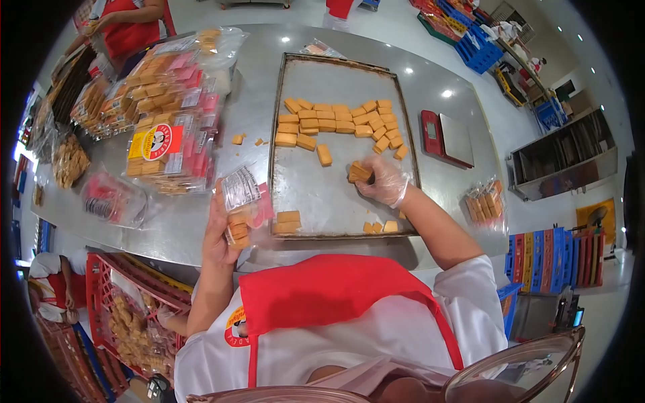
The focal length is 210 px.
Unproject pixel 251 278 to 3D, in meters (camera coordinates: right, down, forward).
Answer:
(-0.103, 0.102, 0.254)

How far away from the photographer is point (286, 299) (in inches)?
8.81

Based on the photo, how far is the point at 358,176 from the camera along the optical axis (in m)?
0.377

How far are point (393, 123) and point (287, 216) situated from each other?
31.7 centimetres

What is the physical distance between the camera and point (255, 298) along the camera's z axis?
0.734ft

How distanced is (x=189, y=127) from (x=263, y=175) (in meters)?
0.191

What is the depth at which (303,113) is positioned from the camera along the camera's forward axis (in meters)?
0.385

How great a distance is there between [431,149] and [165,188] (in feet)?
2.090

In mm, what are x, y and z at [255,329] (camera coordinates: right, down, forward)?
(-80, 141, 188)

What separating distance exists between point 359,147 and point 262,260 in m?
0.307

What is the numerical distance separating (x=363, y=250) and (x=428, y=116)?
0.429 metres

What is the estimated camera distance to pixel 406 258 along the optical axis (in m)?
0.446

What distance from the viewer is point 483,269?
259 mm

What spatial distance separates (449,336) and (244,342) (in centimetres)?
22.8

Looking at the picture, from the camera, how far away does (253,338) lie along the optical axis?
0.593 ft

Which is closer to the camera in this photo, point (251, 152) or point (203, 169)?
point (203, 169)

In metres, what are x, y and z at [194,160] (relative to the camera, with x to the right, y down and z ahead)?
(-0.221, -0.071, 0.288)

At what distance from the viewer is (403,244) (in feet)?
1.484

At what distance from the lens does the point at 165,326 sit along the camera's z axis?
21.09 inches
